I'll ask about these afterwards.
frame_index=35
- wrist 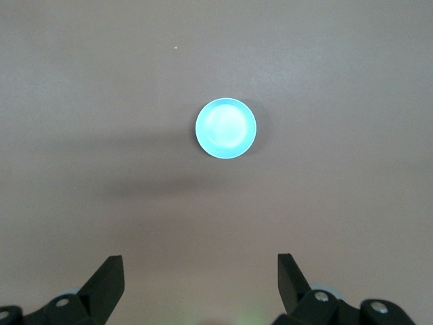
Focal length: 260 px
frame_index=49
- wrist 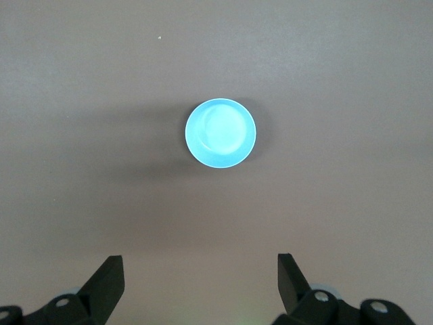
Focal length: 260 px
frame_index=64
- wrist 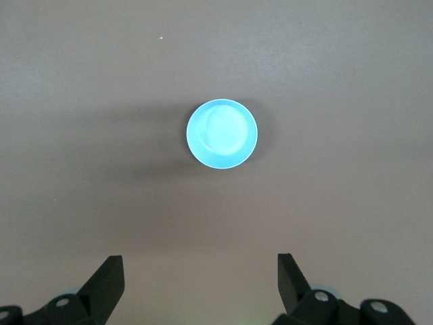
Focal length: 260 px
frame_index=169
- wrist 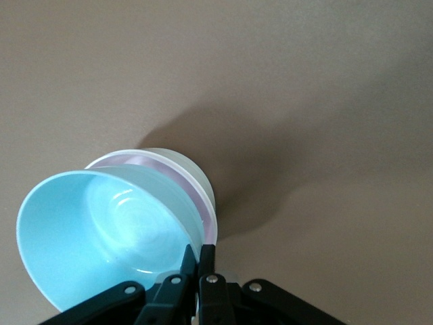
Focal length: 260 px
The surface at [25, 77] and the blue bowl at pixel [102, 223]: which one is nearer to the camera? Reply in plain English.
The blue bowl at pixel [102, 223], it seems.
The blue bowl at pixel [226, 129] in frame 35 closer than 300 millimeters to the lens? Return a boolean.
false
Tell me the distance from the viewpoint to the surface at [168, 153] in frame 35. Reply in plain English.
579 millimeters.
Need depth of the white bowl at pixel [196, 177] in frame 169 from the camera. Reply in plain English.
Roughly 201 millimeters.
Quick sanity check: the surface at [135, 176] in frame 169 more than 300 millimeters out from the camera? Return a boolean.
false
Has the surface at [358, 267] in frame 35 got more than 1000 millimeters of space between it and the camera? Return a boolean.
false
